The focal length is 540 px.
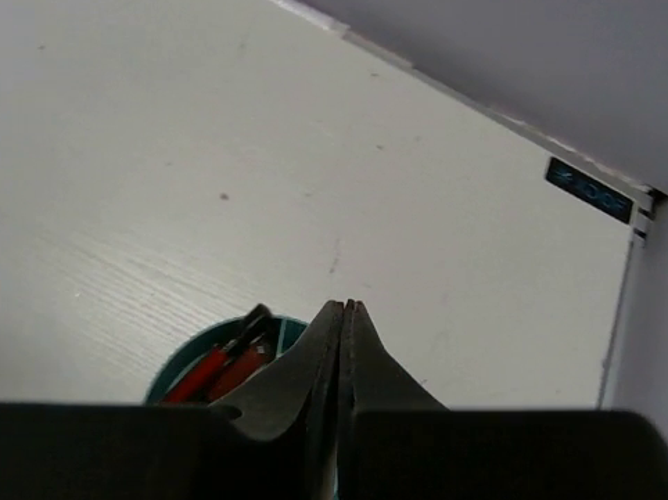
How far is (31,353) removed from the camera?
407 mm

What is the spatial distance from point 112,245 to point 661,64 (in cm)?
49.7

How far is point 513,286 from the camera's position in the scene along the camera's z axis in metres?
0.51

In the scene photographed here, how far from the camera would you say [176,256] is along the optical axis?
1.488 feet

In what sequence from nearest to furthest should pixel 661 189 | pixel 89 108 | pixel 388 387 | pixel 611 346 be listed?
pixel 388 387 < pixel 89 108 < pixel 611 346 < pixel 661 189

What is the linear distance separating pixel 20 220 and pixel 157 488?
18.51 inches

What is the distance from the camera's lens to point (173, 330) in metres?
0.43

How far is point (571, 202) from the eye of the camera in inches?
22.06

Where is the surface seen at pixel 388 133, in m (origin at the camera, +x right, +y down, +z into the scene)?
(0.055, -0.116, 0.539)

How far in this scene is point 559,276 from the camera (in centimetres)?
52.6

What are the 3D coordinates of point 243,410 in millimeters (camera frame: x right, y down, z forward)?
(-13, 23, 77)

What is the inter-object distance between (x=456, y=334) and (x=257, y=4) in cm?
38.4

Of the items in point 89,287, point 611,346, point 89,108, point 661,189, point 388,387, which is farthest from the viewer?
point 661,189

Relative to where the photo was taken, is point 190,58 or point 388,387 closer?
point 388,387

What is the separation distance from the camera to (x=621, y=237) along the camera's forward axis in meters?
0.56

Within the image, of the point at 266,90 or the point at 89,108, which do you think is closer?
the point at 89,108

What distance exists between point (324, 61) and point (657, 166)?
37.4cm

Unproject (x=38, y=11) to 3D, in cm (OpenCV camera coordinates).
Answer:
(-26.5, -21.4, 50.3)

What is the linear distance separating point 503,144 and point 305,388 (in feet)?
1.74

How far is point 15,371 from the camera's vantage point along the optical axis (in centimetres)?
40.1

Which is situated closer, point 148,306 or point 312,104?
point 148,306

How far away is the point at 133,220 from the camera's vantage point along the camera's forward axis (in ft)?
1.50

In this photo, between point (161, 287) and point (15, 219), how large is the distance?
123 millimetres
